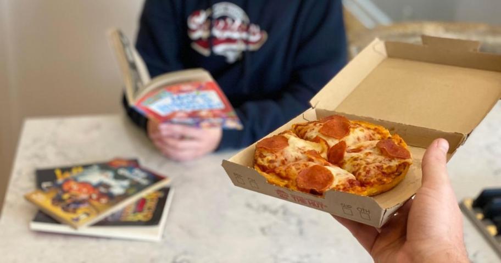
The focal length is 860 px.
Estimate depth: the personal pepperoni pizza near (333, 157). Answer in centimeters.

90.5 centimeters

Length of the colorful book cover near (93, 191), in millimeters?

195 millimeters

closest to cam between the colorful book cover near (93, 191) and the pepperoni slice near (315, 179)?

The pepperoni slice

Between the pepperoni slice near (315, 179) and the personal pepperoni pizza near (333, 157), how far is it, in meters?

0.063 meters

